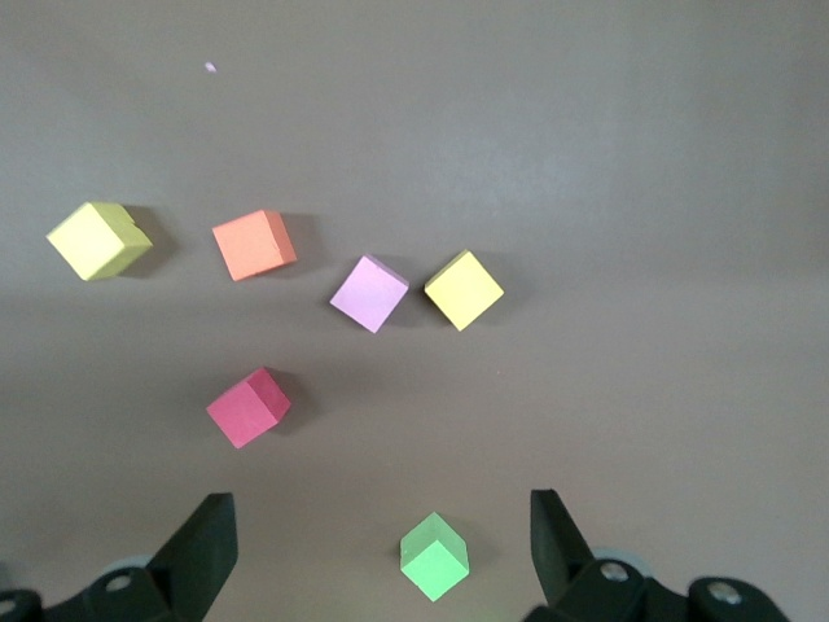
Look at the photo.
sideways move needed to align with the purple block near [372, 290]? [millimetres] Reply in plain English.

The lateral offset of the purple block near [372, 290] from the gripper fingertips is 34 mm to the left.

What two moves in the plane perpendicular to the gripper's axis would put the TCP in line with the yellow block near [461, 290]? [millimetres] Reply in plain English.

The alignment correction needed for the yellow block near [461, 290] in the gripper frame is 61 mm to the right and 40 mm up.

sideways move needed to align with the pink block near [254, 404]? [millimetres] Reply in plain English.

The lateral offset of the pink block near [254, 404] from the gripper fingertips is 166 mm to the left.

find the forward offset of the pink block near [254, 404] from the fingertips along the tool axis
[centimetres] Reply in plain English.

The forward offset of the pink block near [254, 404] from the gripper's fingertips along the tool axis is 38.4 cm.

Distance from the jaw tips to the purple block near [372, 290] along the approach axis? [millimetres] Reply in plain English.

The along-axis distance from the fingertips to the purple block near [372, 290] works out to 384 mm.

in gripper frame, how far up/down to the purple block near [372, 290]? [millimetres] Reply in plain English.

The up/down offset of the purple block near [372, 290] from the tool axis, in the tool frame, is 39 mm up.

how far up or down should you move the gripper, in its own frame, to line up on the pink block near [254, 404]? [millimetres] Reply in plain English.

The gripper's vertical error to the pink block near [254, 404], expressed in its own frame, is 87 mm down.

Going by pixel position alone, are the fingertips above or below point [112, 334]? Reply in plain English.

The fingertips appear below point [112, 334] in the image.

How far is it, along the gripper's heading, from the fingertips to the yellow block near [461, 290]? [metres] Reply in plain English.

The along-axis distance from the fingertips to the yellow block near [461, 290] works out to 0.378 m.

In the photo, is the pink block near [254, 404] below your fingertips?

No.

